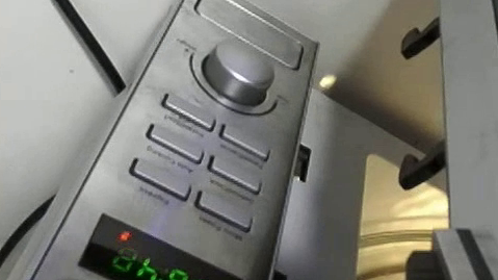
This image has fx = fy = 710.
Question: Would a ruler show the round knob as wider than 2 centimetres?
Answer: Yes

